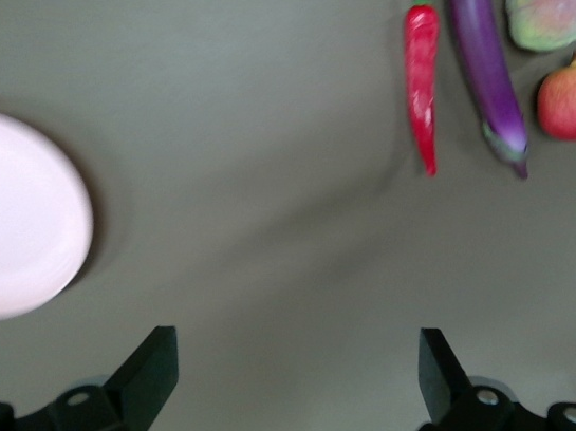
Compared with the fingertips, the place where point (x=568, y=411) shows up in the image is lower.
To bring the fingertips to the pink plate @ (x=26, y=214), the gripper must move 281 mm to the left, 10 mm up and 232 mm forward.
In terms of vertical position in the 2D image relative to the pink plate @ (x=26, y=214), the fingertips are further down.
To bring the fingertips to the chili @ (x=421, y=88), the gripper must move 104 mm to the right, 133 mm up and 251 mm forward.
